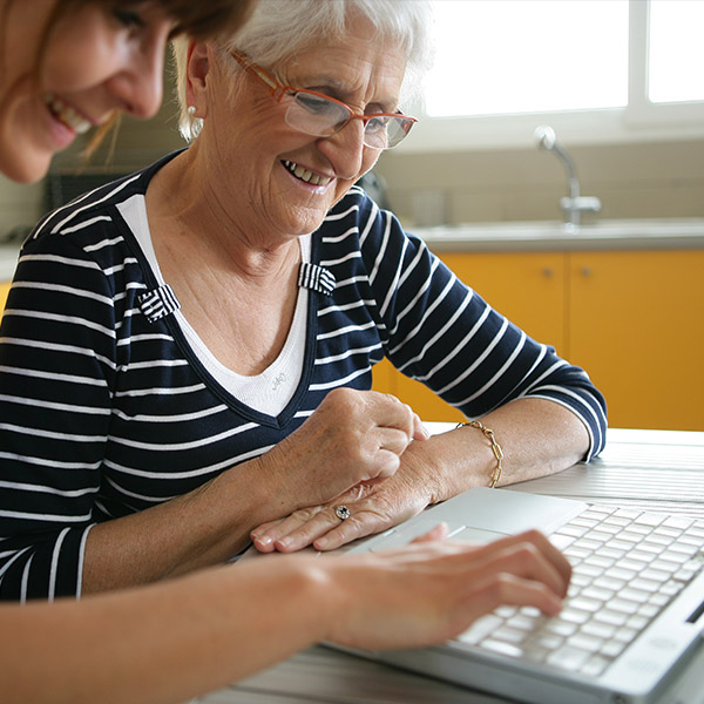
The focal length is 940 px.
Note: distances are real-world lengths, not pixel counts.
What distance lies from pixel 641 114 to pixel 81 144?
2.13 m

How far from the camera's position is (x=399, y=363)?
1.49m

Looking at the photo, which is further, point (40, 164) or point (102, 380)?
point (102, 380)

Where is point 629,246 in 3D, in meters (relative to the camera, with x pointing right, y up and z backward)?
(0.82, 0.31, -2.76)

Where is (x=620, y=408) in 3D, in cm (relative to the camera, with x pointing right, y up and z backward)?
(82, -17, -287)

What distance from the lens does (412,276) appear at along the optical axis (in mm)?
1428

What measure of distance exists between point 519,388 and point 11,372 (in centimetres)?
74

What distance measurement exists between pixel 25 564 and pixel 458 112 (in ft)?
10.3

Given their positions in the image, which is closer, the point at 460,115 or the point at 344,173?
the point at 344,173

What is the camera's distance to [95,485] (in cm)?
107

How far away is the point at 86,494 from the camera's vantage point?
41.4 inches

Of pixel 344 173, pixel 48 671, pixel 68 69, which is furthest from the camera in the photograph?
pixel 344 173

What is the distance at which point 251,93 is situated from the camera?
3.72 ft

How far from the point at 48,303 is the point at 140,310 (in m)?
0.11

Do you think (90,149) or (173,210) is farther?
(173,210)

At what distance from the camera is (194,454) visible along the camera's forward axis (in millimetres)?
1123

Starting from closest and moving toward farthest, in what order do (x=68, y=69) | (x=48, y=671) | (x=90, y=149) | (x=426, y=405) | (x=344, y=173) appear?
(x=48, y=671)
(x=68, y=69)
(x=90, y=149)
(x=344, y=173)
(x=426, y=405)

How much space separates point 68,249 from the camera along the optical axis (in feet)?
3.59

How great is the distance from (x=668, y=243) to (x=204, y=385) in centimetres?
196

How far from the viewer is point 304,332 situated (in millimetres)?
1276

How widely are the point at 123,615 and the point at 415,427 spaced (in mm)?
585

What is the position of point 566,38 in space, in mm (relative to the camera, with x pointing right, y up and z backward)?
(813, 1191, -3551)

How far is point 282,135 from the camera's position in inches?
44.6
